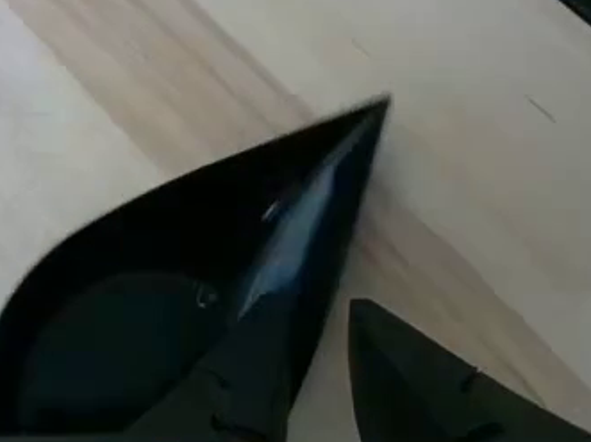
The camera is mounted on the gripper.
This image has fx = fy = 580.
[request] the teardrop plate @ 177,296 less than 0.6 in from the end effector fingertips
[reply] No.
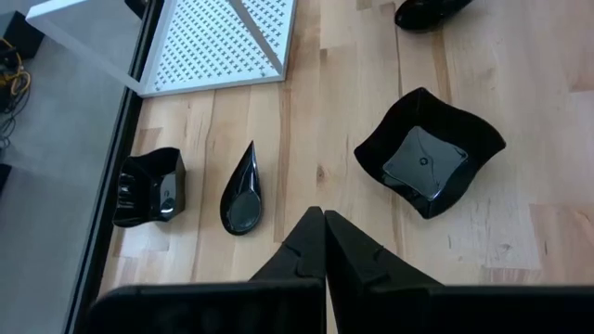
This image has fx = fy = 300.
[request] the glossy black square mini plate @ 429,161 less than 5 in from the end effector fingertips
[reply] No.
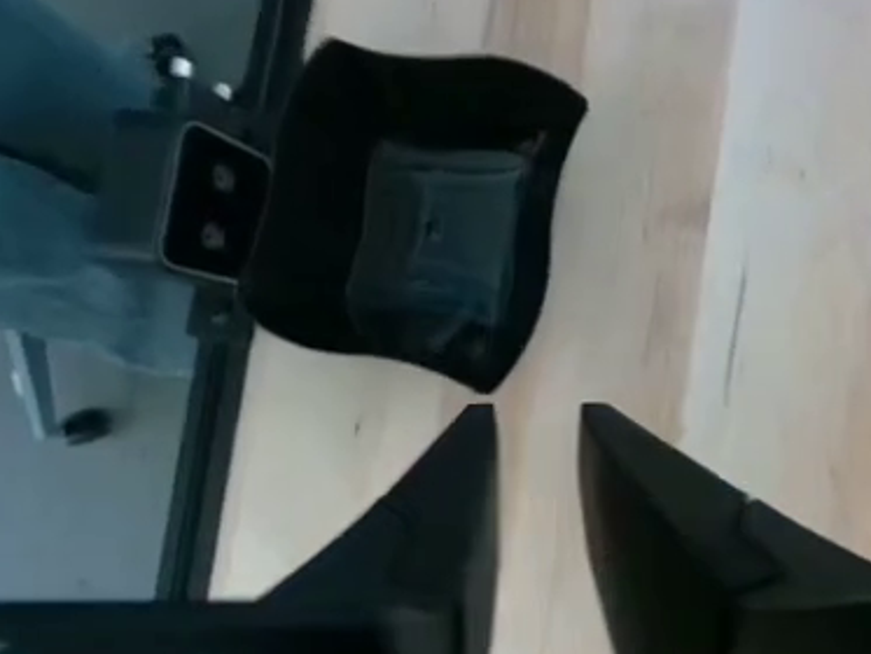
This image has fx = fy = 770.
[request] the square plate @ 416,227 less than 2.6 in from the end effector fingertips
[reply] No.
